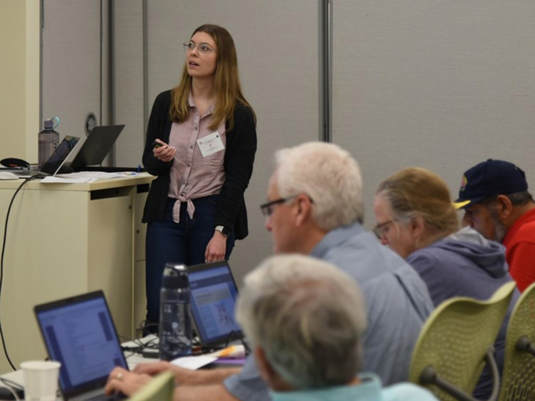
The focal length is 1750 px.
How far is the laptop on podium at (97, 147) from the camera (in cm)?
864.8
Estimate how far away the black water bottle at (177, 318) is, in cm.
525.8
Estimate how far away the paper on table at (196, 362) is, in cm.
497.7
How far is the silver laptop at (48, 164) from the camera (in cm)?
816.4
